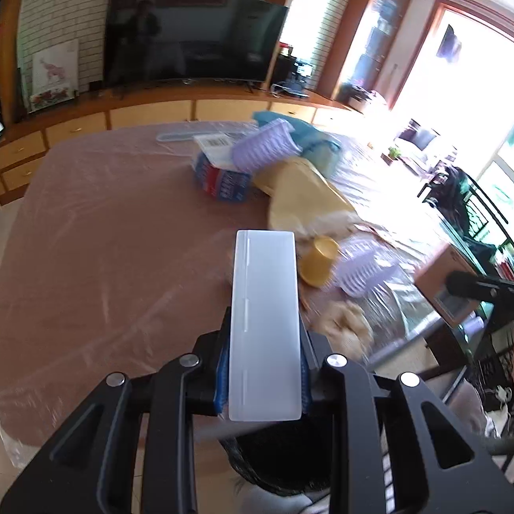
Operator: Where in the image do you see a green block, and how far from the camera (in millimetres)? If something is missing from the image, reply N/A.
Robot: N/A
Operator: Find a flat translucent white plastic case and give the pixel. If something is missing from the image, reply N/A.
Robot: (265,328)
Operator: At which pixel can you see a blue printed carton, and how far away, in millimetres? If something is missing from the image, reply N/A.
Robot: (220,180), 252 mm
